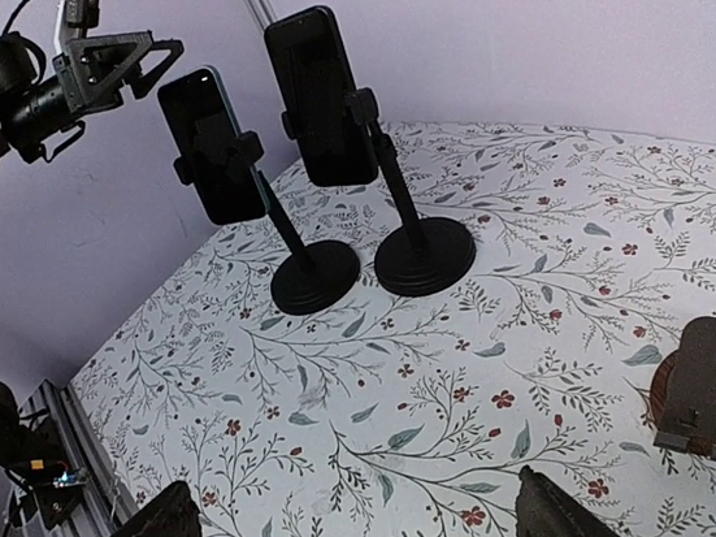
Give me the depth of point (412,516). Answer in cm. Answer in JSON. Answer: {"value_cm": 28.1}
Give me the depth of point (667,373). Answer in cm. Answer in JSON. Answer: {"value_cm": 26.8}
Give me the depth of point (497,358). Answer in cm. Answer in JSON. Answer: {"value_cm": 35.4}
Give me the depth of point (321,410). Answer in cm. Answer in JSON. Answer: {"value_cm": 38.3}
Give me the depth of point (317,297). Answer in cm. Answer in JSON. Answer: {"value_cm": 48.4}
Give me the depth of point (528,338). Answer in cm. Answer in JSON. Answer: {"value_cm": 35.5}
